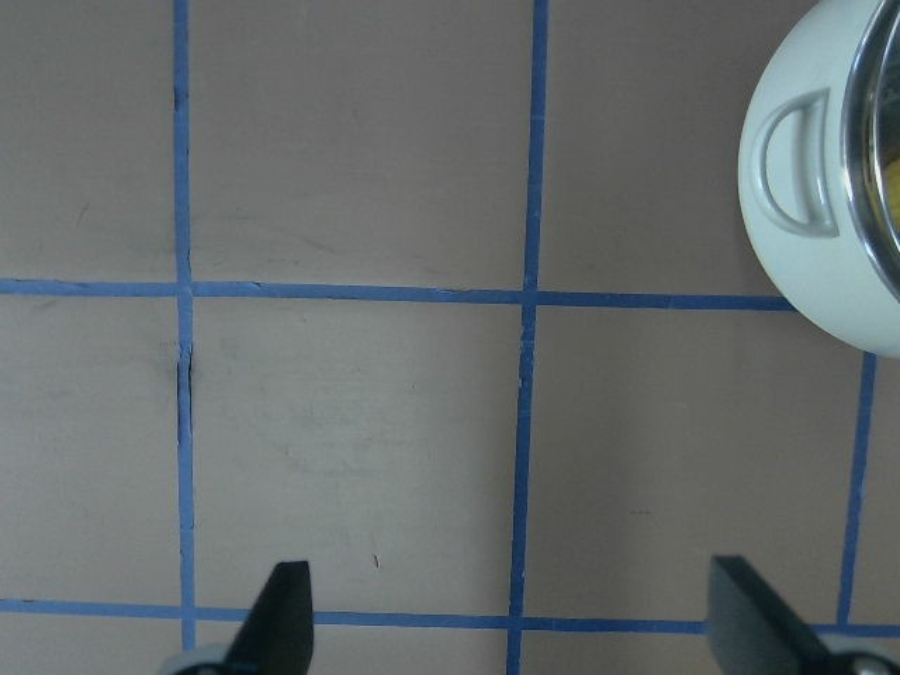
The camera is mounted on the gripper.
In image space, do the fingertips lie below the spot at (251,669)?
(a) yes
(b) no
b
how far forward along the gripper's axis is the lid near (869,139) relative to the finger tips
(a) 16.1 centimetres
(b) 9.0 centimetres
a
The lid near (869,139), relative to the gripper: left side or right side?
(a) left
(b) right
b
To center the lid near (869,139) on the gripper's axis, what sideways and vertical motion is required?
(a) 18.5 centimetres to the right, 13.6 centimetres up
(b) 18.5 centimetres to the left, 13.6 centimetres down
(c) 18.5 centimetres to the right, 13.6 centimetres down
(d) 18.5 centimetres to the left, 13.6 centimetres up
a
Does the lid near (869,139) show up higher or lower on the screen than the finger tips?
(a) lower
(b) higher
b
